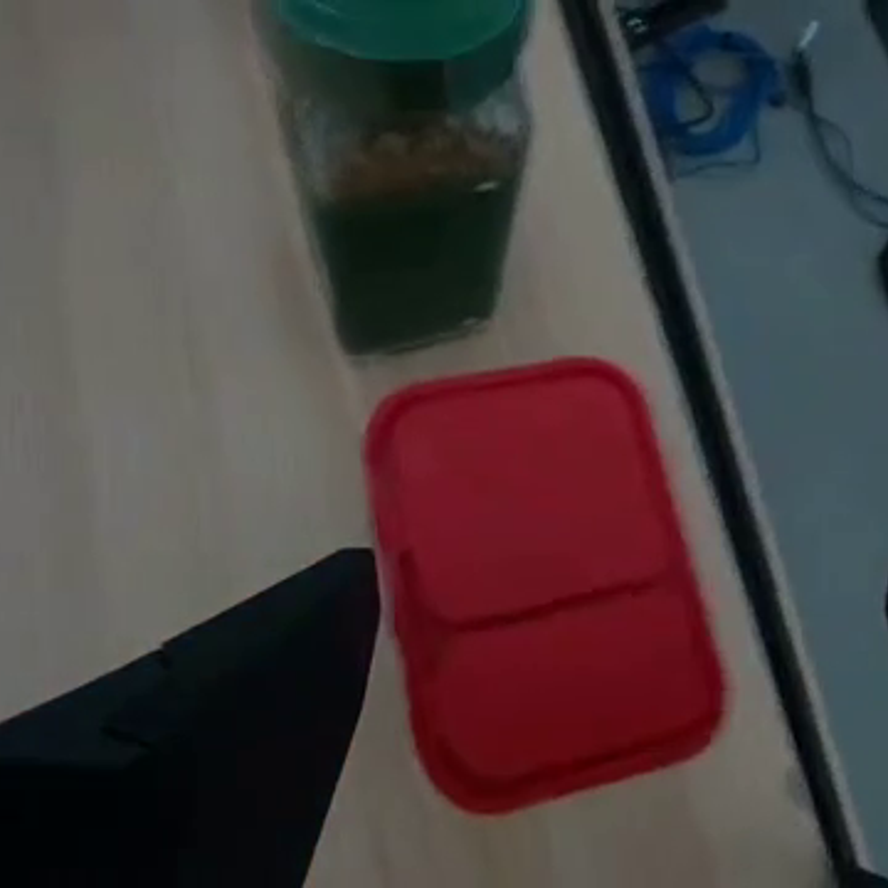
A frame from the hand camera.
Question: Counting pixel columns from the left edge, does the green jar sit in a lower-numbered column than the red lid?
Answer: yes

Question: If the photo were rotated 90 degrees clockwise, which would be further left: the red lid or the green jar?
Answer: the red lid

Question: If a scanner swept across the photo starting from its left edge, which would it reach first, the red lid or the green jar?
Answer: the green jar

